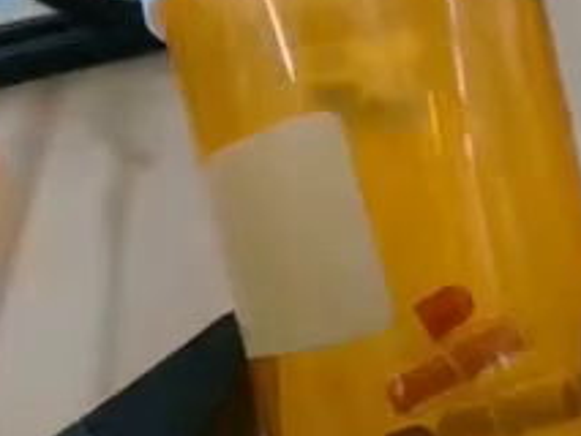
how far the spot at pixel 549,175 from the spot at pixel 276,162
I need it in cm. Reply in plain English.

About 2.7 centimeters.

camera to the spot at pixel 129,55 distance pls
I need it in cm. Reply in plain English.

57.3 centimeters, roughly.

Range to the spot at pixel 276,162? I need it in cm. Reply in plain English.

The depth is 8.6 centimeters.

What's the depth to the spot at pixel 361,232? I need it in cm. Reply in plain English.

I'd say 8.3 centimeters.

